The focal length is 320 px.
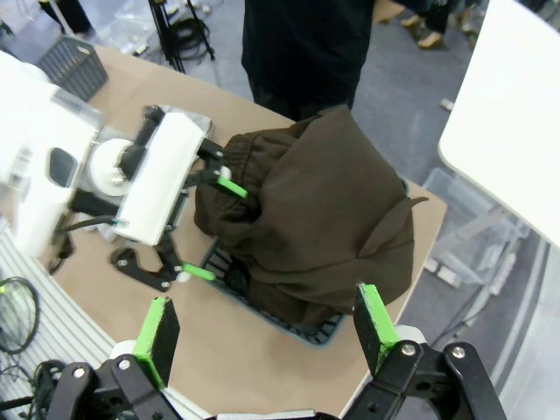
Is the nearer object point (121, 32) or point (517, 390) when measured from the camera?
point (517, 390)

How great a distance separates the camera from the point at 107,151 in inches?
7.33

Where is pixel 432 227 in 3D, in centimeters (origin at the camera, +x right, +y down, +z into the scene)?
(31.2, 1.8, 59.6)

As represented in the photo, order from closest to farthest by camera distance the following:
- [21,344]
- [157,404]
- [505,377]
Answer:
1. [157,404]
2. [21,344]
3. [505,377]

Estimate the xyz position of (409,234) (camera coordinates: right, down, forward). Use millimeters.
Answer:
(174, 21, 401)

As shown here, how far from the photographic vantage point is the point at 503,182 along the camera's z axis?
63.0cm

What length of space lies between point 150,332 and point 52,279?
86.5 centimetres

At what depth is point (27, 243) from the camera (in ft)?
0.546

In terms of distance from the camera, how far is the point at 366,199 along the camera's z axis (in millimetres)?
384

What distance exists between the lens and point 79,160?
174mm

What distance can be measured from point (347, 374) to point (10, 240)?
1.055m

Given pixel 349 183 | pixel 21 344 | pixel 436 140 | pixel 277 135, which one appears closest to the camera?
pixel 349 183

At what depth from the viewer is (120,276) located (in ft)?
1.915

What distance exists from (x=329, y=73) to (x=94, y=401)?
0.757 metres

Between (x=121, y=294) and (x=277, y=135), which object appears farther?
(x=121, y=294)

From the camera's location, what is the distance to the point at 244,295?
1.830 feet

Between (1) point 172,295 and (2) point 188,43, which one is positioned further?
(2) point 188,43

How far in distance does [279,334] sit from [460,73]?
2.229 m

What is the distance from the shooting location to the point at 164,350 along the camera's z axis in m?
0.115

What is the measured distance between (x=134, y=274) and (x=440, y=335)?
1510 mm

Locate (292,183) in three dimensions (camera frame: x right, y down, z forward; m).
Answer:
(0.015, -0.040, 0.363)

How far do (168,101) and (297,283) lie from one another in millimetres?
576

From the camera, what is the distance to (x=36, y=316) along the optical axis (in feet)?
2.251
